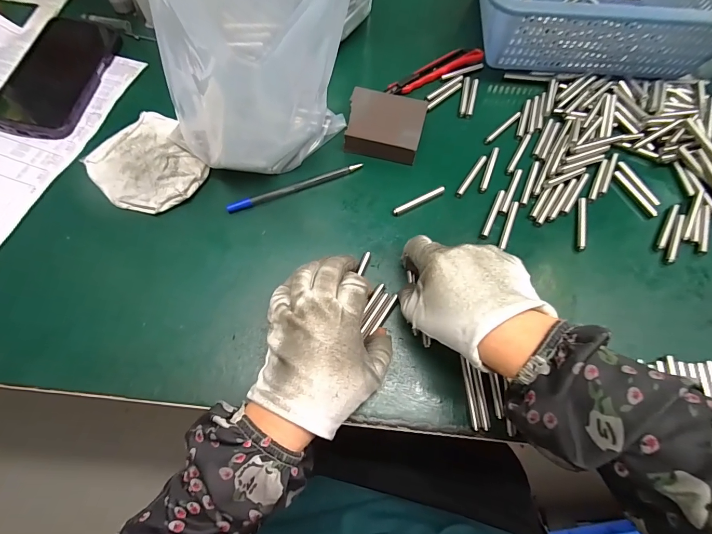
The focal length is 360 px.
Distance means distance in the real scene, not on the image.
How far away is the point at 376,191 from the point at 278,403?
8.80 inches

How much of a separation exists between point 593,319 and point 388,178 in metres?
0.23

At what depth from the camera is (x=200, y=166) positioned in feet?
1.18

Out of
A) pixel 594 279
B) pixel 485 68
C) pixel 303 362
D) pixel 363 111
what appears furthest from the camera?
pixel 485 68

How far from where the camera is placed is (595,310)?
1.054 feet

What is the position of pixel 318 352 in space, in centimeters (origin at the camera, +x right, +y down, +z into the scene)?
(-2.6, 5.9, 24.6)

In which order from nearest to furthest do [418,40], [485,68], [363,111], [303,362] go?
[303,362] → [363,111] → [485,68] → [418,40]

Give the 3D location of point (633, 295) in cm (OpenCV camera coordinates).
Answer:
(25.3, 2.6, 32.5)

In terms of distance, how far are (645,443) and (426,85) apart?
1.300 feet

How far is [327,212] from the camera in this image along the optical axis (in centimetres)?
35.6

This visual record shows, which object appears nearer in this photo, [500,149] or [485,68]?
[500,149]

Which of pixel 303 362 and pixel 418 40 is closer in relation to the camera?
pixel 303 362

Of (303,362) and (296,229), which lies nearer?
(303,362)

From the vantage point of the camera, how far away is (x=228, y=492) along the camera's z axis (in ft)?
0.70

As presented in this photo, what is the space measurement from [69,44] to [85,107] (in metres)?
0.11

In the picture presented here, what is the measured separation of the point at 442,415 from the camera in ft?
0.92

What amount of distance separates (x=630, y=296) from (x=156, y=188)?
0.46m

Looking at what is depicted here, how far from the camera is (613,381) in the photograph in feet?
0.60

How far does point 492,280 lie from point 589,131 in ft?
0.90

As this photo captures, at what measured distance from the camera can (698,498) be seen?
0.15 m

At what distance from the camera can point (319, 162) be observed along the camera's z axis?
1.258 ft

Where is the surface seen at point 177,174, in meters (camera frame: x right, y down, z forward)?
(-0.174, -0.090, 0.348)

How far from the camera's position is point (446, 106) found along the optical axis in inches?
16.31
